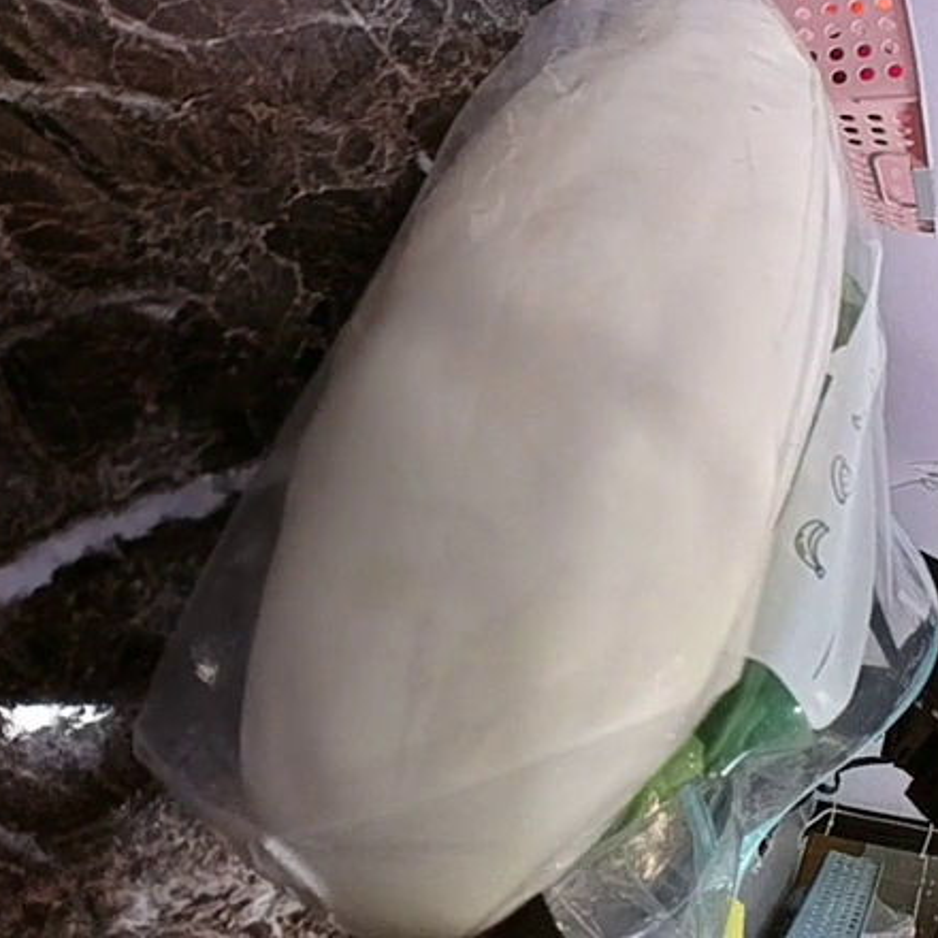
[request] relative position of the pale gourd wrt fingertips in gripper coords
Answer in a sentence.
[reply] Move the gripper 1.0 cm right, 5.6 cm up and 0.5 cm forward.
